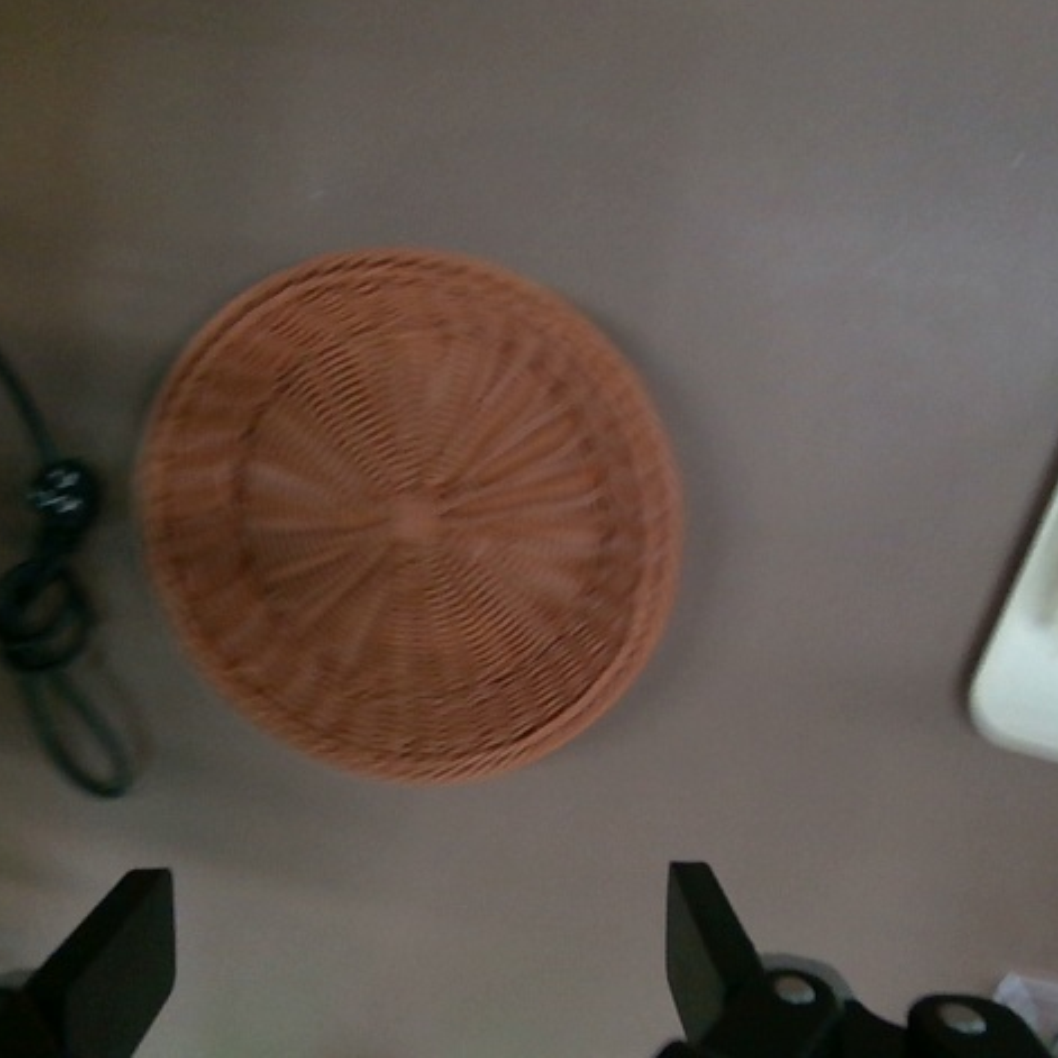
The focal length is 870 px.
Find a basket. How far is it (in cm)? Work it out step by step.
Position in the image: (412, 484)
Opposite edges: (144, 515), (679, 515)
Span in pixels = 679 - 144 = 535 px
Real span: about 28.7 cm
Distance from the camera = focal length * real span / span in pixels = 870 * 28.7 / 535 = 46.7 cm
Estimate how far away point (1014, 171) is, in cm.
44.8
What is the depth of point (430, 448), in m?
0.491
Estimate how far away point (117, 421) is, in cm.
51.8
